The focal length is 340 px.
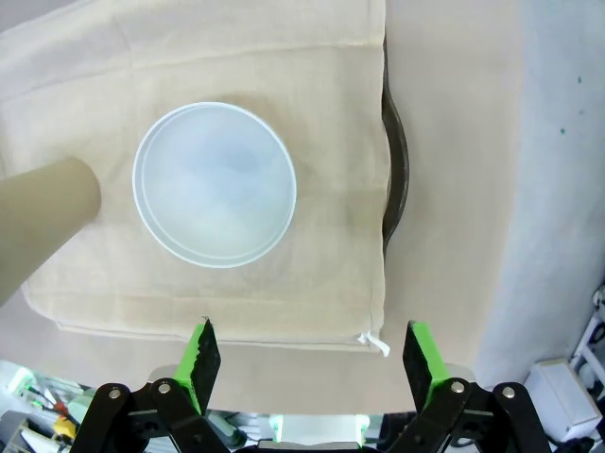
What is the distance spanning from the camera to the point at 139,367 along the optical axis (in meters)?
0.376

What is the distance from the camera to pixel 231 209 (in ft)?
0.884

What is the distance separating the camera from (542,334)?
1457mm

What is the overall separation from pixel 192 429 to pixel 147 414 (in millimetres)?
21

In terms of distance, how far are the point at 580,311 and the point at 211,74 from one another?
202.1cm

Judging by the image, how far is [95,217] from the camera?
288 millimetres

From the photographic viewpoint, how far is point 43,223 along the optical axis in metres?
0.188

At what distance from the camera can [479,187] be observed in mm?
264

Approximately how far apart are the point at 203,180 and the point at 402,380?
0.300 m

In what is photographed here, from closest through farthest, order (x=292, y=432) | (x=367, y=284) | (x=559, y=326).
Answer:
(x=367, y=284) → (x=292, y=432) → (x=559, y=326)

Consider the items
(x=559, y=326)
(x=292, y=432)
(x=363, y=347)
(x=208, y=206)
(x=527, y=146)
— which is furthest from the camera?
(x=559, y=326)

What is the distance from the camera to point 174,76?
0.235 m

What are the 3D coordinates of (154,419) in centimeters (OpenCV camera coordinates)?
(-5.2, 6.5, 10.0)

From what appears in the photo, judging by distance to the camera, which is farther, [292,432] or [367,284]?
[292,432]

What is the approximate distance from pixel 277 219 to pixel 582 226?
1593 mm

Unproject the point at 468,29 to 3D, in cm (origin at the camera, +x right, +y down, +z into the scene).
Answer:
(12.7, -15.8, 21.2)

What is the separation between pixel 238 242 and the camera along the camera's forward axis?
0.914 feet

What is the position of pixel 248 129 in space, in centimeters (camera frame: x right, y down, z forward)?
(-4.2, -7.8, 24.8)

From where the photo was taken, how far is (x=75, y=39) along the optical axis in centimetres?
21.4

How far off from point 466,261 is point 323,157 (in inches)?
6.41

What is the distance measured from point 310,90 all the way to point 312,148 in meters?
0.045

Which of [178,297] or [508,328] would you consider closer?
[178,297]

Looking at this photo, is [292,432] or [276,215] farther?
[292,432]
